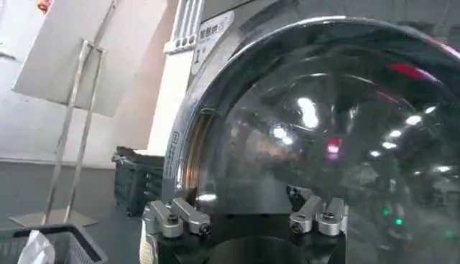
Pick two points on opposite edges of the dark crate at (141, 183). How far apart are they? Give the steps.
True size ~ 43.0 cm
Edges: (133, 216), (138, 153)
Size in pixels = sqrt((138 - 133)**2 + (216 - 153)**2) = 63 px
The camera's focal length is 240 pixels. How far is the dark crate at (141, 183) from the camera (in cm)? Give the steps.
Depth = focal length * true size / size in pixels = 240 * 43.0 / 63 = 163.8 cm
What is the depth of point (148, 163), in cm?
153.9
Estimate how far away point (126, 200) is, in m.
1.595
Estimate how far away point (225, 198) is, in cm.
45.3
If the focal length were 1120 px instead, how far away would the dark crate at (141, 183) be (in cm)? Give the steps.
Depth = focal length * true size / size in pixels = 1120 * 43.0 / 63 = 764.4 cm
